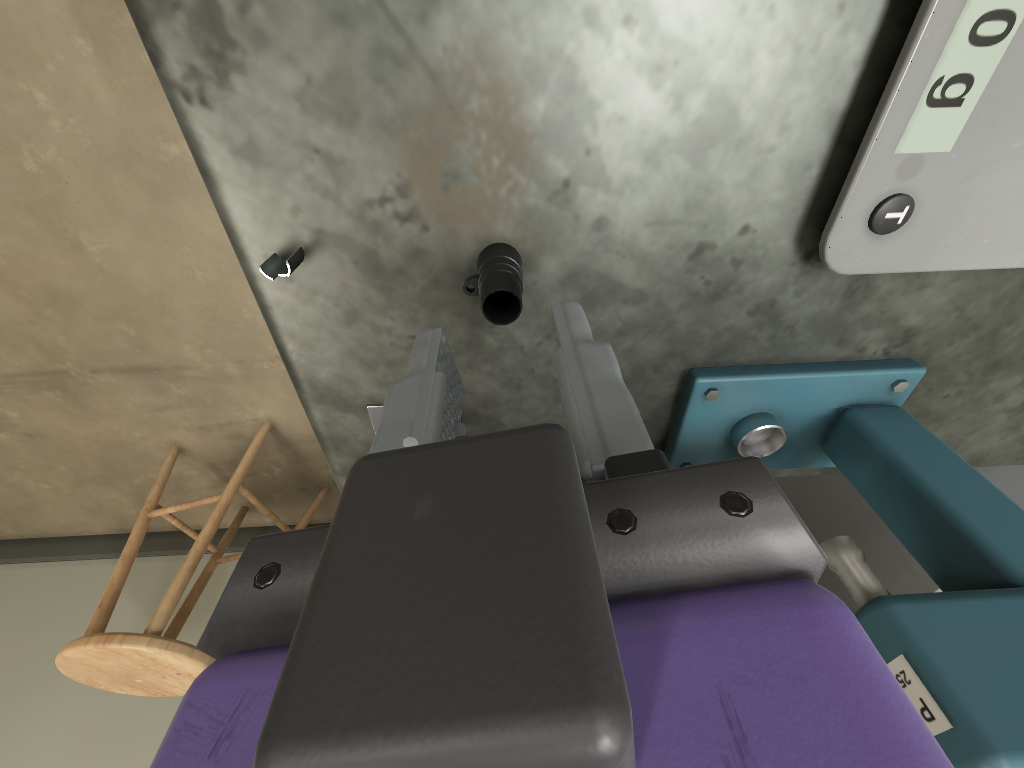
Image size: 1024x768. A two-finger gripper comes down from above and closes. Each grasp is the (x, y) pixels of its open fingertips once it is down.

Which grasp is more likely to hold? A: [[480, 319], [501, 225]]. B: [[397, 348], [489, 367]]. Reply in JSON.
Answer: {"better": "A", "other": "misses"}

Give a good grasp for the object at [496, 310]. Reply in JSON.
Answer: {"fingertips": [[469, 236], [531, 308]]}

